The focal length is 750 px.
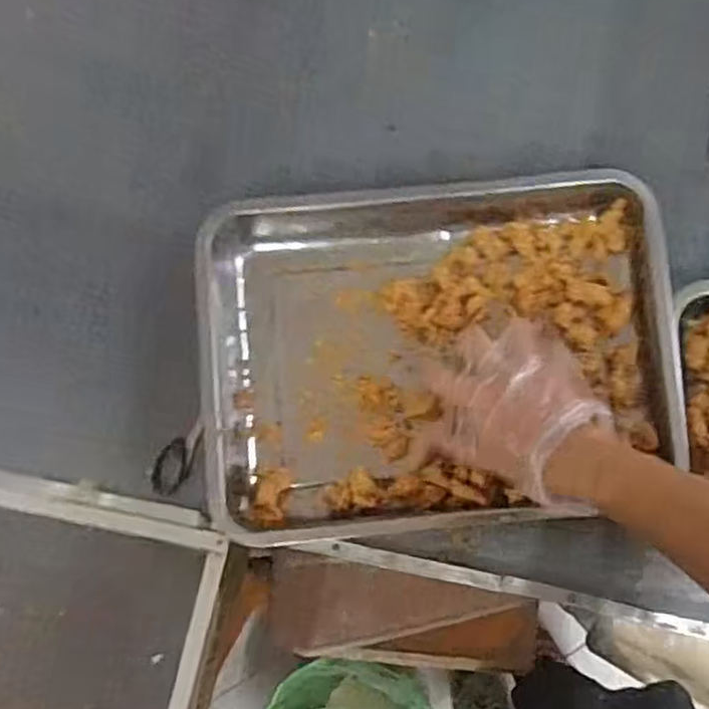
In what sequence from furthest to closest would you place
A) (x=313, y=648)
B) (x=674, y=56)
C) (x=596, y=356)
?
(x=313, y=648) → (x=674, y=56) → (x=596, y=356)

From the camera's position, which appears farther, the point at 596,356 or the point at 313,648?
the point at 313,648

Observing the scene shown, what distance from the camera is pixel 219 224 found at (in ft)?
2.285

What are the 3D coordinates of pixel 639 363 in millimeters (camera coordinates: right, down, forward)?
(251, 7, 624)

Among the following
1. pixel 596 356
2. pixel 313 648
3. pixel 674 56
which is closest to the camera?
pixel 596 356

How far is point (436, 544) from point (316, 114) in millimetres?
410

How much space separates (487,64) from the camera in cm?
72.8

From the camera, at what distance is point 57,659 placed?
0.675 metres

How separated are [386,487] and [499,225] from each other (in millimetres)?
255

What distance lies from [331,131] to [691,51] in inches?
13.53

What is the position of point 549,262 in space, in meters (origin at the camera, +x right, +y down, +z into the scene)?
(0.177, -0.079, 0.660)

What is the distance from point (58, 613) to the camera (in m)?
0.685

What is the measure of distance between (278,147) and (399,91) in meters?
0.122

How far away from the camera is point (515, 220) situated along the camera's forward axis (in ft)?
2.222

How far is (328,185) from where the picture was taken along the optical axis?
0.737 metres

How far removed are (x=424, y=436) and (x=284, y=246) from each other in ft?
0.703

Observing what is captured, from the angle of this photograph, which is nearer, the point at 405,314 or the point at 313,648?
the point at 405,314

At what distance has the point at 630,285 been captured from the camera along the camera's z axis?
0.636m

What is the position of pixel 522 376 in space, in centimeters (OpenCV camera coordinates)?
(13.1, 1.8, 56.0)

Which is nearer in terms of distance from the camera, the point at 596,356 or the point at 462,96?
the point at 596,356

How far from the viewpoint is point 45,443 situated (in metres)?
0.725

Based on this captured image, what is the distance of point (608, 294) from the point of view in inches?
25.15

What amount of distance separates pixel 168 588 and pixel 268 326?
0.244 m
